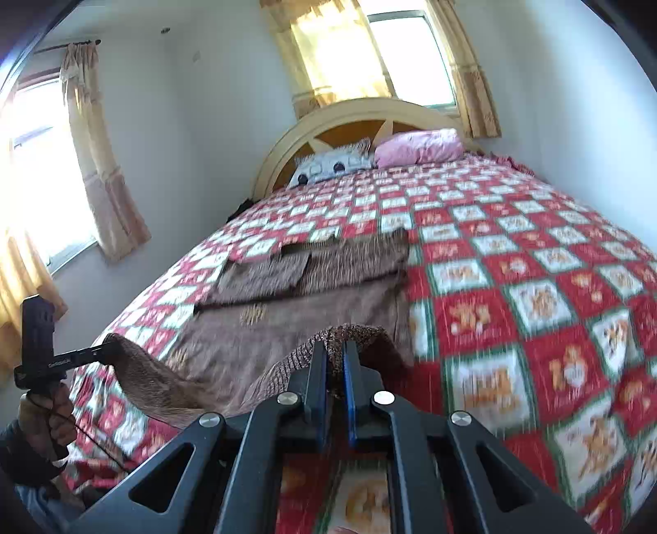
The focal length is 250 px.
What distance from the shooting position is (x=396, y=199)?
77.1 centimetres

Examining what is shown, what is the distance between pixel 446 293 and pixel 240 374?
284mm

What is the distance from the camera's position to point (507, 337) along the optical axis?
0.21m

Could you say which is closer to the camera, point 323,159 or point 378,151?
point 378,151

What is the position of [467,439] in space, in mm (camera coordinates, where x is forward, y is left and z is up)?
(51, -37, -42)

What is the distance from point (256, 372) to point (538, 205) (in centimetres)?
74.5

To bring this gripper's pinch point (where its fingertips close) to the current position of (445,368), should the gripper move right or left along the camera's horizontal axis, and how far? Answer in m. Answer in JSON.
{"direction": "right", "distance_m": 0.110}

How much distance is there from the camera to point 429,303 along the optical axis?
0.969 feet

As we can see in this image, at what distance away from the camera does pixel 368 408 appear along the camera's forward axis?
0.231 ft

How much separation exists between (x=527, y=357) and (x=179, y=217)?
2248mm

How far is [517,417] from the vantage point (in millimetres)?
148

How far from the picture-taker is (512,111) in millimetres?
1246

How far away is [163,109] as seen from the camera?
1527 millimetres

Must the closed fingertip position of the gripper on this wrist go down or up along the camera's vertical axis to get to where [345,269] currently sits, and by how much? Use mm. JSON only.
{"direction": "up", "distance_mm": 60}

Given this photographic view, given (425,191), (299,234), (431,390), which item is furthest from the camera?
(425,191)

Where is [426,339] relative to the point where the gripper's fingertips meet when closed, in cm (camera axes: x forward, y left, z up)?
(12.3, -10.1, -2.4)

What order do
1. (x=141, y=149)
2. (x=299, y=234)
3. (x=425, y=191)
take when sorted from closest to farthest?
(x=299, y=234), (x=425, y=191), (x=141, y=149)

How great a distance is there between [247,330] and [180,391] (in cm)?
16.3

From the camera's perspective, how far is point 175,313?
1.698 feet

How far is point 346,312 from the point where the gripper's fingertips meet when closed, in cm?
20.3

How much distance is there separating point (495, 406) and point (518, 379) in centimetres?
3.6

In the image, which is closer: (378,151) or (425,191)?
(425,191)

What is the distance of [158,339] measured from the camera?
433 millimetres

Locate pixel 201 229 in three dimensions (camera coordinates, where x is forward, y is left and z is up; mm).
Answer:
(2008, 1157, 478)

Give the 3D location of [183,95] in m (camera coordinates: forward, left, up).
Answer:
(1.649, 1.452, 1.844)

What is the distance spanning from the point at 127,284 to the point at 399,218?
1.69m

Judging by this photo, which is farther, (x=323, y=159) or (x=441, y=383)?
(x=323, y=159)
